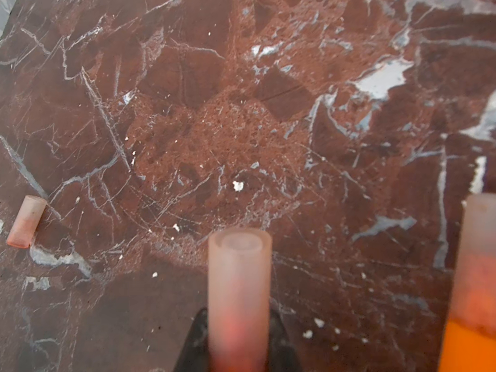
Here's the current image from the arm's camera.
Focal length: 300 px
To reach the translucent pen cap at column 490, row 274 starting at the pinkish pen cap at column 34, row 205, which would be the wrong way to move in the image, left or right?
left
Which of the translucent pen cap at column 490, row 274 or the pinkish pen cap at column 34, row 205 would a right-to-left scan of the image pass over second?
the pinkish pen cap
If the pinkish pen cap at column 34, row 205 were moved to exactly where the translucent pen cap at column 490, row 274 is, would it look bigger in the photo?
yes
